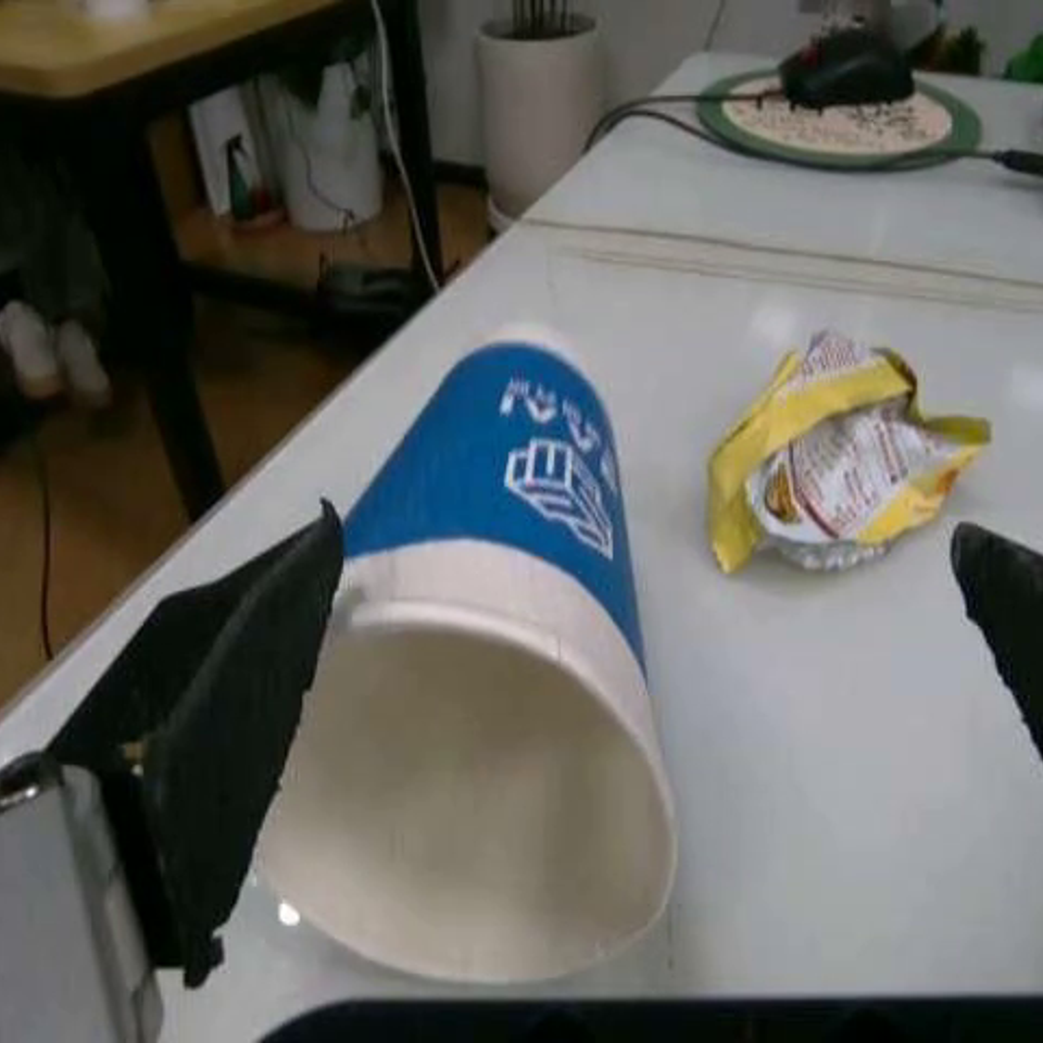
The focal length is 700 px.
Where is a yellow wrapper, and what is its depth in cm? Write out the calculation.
Position in the image: (831, 466)
Endpoints: (744, 414), (903, 531)
Size in the image = √((903 - 744)² + (531 - 414)²) = 197 px
Real size ≈ 6.5 cm
Depth = focal length · real size / size in the image = 700 · 6.5 / 197 = 23.1 cm
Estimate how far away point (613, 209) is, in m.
0.447
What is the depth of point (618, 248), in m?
0.411
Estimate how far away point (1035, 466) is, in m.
0.275
